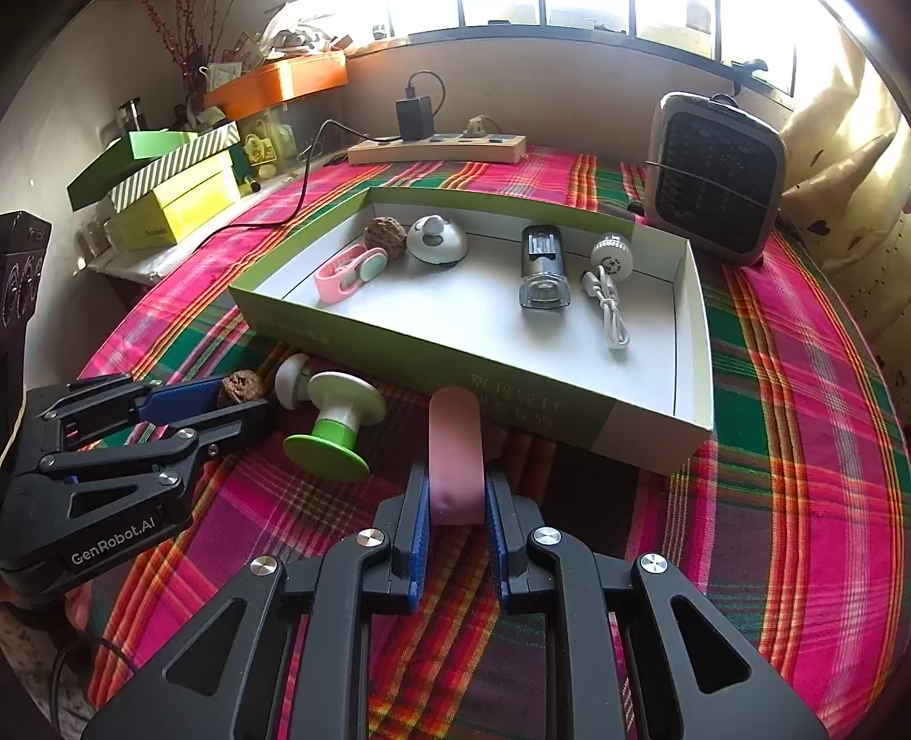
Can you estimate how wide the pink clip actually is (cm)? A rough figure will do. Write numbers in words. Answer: two centimetres
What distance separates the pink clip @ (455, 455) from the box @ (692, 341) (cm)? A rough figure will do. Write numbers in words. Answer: twelve centimetres
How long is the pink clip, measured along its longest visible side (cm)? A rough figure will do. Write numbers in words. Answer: five centimetres
